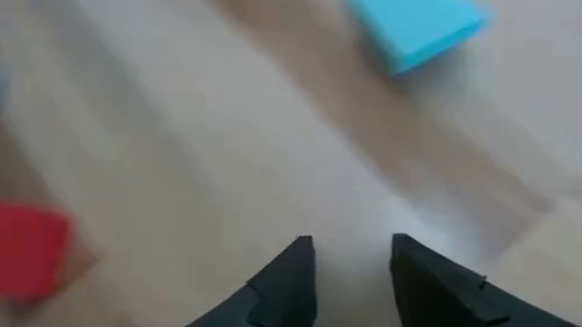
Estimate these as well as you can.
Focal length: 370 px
Q: Approach-axis distance from fingertips to the teal block located at (416, 22), please. Answer in millimetres. Reply in plain English.
A: The forward distance from the fingertips along the gripper's pointing direction to the teal block located at (416, 22) is 25mm.
Q: lateral/vertical alignment correction for the teal block located at (416, 22)
Answer in millimetres. Reply in plain English.
A: The planar move that aligns the end effector with the teal block located at (416, 22) is 18mm right and 64mm up.
Q: The gripper must shift which way to line up with the red block located at (7, 247), left or right? Reply in plain English.
A: Horizontally, the red block located at (7, 247) is offset from the gripper to the left.
Q: What forward distance along the gripper's pointing direction separates the fingertips from the red block located at (7, 247)? Answer in millimetres. Reply in plain English.
A: Measured along the approach axis, the fingertips are short of the red block located at (7, 247) by 12mm.
